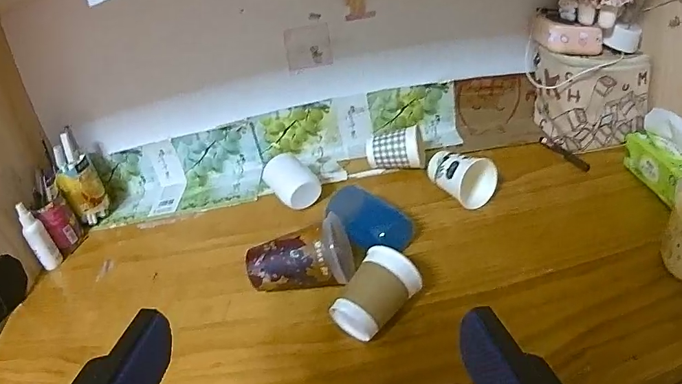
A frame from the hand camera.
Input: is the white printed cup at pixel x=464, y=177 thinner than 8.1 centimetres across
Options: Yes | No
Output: Yes
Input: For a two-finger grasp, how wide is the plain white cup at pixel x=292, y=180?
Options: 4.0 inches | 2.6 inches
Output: 2.6 inches
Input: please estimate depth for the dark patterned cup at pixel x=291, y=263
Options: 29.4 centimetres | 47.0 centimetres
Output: 47.0 centimetres
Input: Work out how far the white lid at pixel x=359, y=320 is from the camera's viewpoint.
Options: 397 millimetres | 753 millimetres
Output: 397 millimetres
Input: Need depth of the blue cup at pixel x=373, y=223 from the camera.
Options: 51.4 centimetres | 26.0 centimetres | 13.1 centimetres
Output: 51.4 centimetres
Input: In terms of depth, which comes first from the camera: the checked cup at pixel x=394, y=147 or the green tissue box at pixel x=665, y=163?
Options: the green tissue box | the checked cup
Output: the green tissue box
